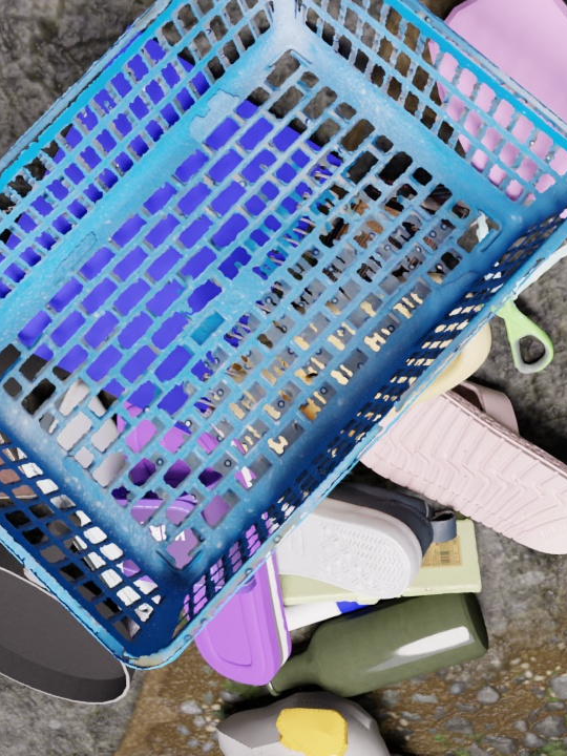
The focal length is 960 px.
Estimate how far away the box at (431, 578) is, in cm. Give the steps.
Edges: (280, 576), (478, 557)
Physical size parallel to the image plane ≈ 17.1 cm
Size in pixels = sqrt((478 - 280)^2 + (576 - 557)^2) = 199 px
Depth = focal length * physical size / size in pixels = 960 * 17.1 / 199 = 82.5 cm
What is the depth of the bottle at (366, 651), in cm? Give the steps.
Edges: (269, 683), (483, 619)
Physical size parallel to the image plane ≈ 20.5 cm
Size in pixels = sqrt((483 - 269)^2 + (683 - 619)^2) = 223 px
Depth = focal length * physical size / size in pixels = 960 * 20.5 / 223 = 88.3 cm
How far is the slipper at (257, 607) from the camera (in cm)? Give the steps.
Edges: (174, 429), (261, 684)
Physical size parallel to the image plane ≈ 20.6 cm
Size in pixels = sqrt((261 - 174)^2 + (684 - 429)^2) = 269 px
Depth = focal length * physical size / size in pixels = 960 * 20.6 / 269 = 73.5 cm
